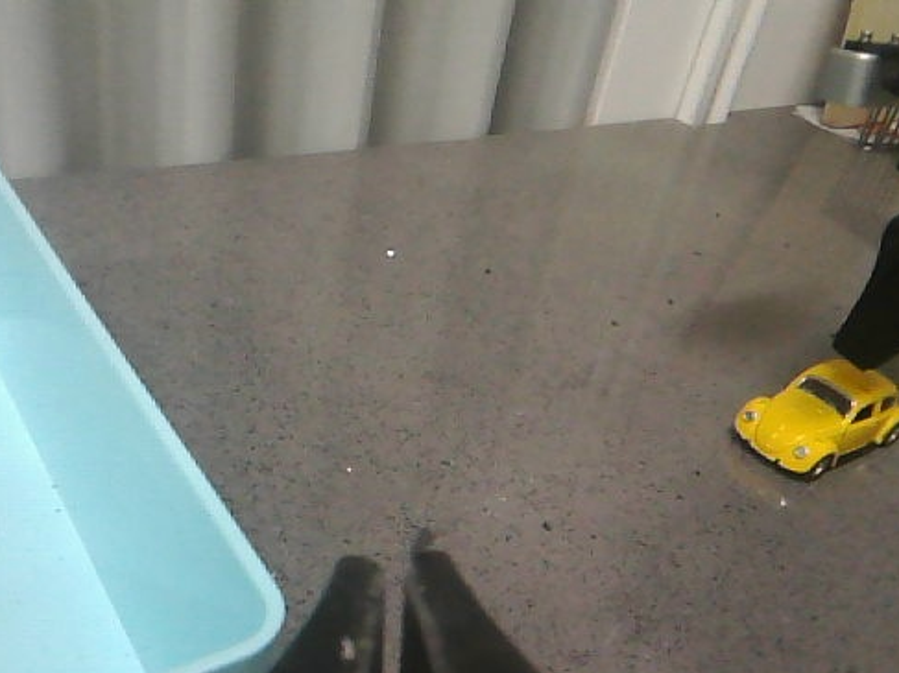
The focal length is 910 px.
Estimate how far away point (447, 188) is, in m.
0.699
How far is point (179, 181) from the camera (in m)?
0.619
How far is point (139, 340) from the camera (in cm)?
46.2
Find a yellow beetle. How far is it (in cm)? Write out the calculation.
Position in the image: (837, 410)
Endpoints: (756, 452), (894, 384)
Size in pixels = √((894 − 756)² + (452 − 384)²) = 154 px
Real size ≈ 7.9 cm
Depth = focal length × real size / size in pixels = 910 × 7.9 / 154 = 46.7 cm
